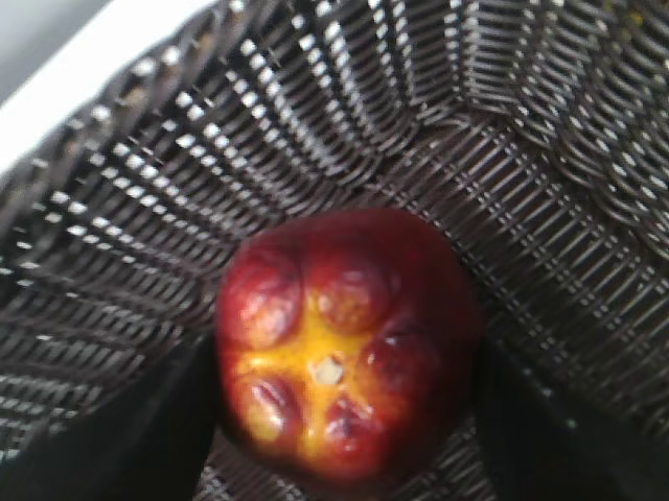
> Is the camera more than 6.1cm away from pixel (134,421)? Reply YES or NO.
YES.
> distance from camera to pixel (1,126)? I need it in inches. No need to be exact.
10in.
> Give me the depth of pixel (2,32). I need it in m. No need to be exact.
0.26m.
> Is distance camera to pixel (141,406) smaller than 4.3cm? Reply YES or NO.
NO.
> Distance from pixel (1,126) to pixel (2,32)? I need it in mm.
51mm.
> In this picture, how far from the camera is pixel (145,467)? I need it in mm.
87mm.
